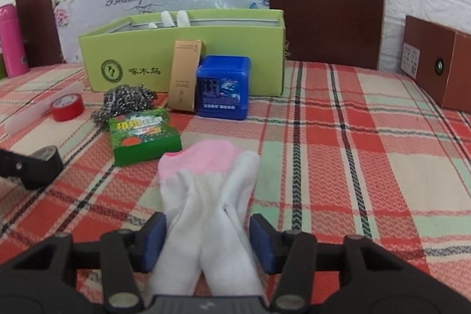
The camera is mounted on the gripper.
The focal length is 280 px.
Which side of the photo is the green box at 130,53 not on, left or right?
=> right
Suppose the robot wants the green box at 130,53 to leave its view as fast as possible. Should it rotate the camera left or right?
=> right
